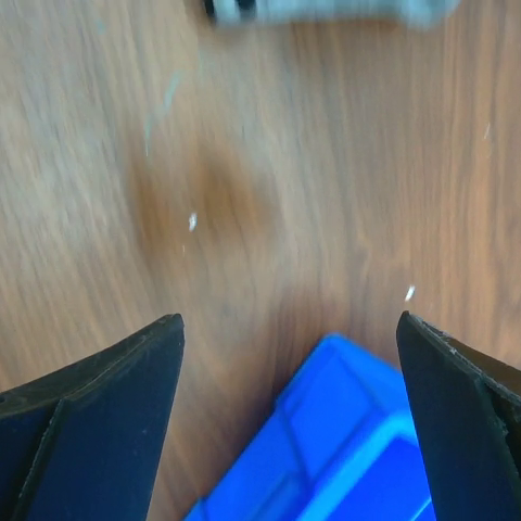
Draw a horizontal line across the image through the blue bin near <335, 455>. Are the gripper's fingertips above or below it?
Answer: In the image, the gripper's fingertips are above the blue bin near <335, 455>.
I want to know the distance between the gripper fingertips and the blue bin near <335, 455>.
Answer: 8.3 centimetres, roughly.
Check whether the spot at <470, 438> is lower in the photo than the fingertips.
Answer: Yes.
